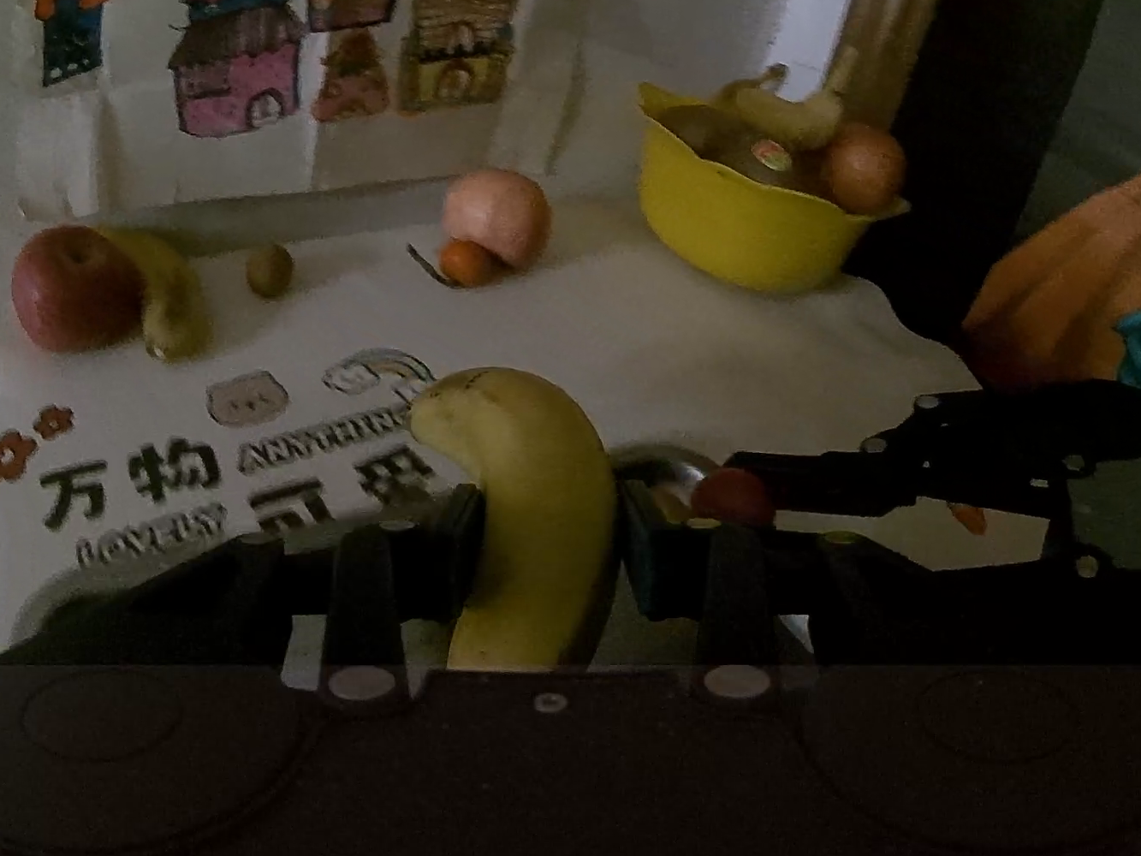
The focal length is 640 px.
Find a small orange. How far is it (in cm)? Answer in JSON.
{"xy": [465, 262], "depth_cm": 37.8}
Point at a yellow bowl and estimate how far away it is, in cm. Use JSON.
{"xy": [755, 234], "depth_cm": 40.4}
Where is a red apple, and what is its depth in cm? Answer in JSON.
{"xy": [74, 289], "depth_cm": 24.8}
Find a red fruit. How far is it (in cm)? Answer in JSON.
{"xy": [731, 494], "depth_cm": 17.1}
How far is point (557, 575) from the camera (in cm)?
13.0
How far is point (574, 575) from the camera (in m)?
0.13
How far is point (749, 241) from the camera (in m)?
0.41
